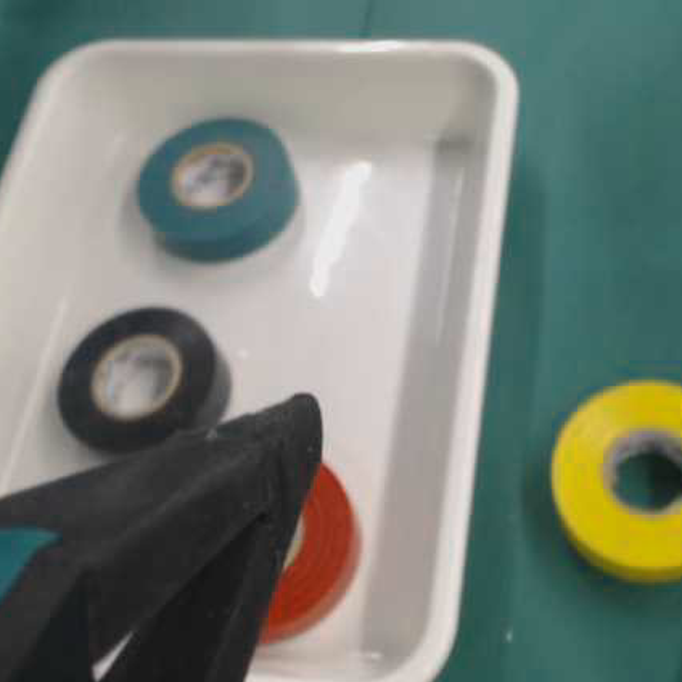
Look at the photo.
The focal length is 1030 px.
Find the true width of the red tape roll @ <316, 579>. Round it.

~0.02 metres

Depth to the yellow tape roll @ <640, 546>, please. Round it.

~0.37 metres

What's the overall length of the red tape roll @ <316, 579>? Round it.

~0.05 metres

